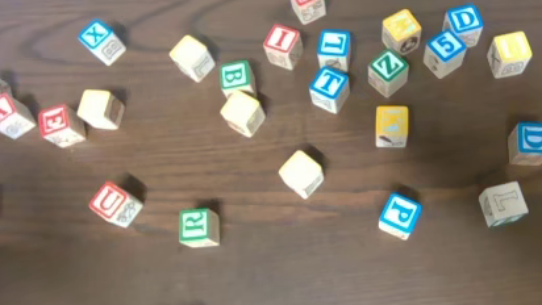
Prompt: Suppose this photo were printed on window glass so it reads correctly from indoors. Seen from indoors, is the cube at <501, 197> to the right or left of the yellow block at <403, 25>?
Response: right

Prompt: Treating the picture as a map oriented with south at the top, which is further south: the cube at <501, 197> or the yellow block at <403, 25>?
Response: the yellow block

Prompt: If the yellow block at <403, 25> were exchanged with the cube at <501, 197>, would the yellow block at <403, 25> have to travel leftward in the camera's view?
Response: no

